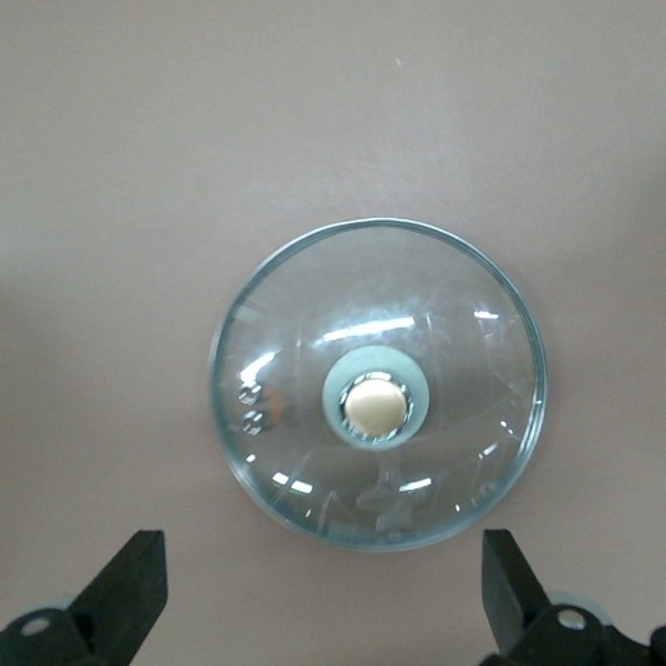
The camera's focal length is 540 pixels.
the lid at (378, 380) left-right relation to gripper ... right
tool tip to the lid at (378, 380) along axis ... 199 millimeters
